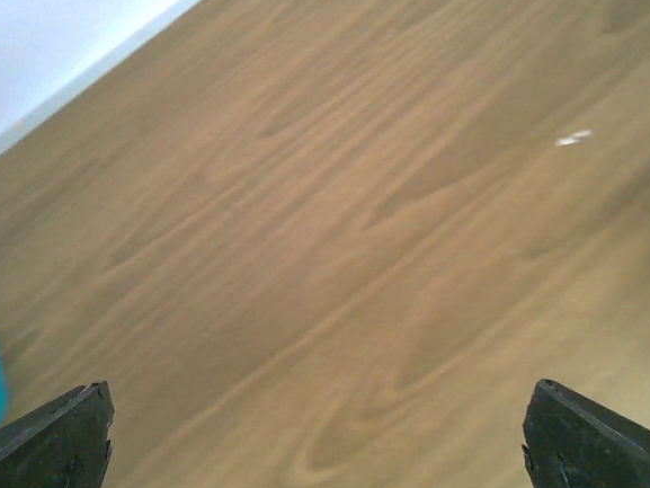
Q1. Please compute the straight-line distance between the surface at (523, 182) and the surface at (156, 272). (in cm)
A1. Estimated: 21.8 centimeters.

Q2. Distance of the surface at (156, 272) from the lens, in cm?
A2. The camera is 25.9 centimeters from the surface at (156, 272).

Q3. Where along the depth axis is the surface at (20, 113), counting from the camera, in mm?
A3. Somewhere near 317 millimeters.

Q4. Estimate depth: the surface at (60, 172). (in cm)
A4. The depth is 29.0 centimeters.

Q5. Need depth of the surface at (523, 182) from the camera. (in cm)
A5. The camera is 25.2 centimeters from the surface at (523, 182).

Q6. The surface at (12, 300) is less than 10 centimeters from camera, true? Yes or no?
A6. No

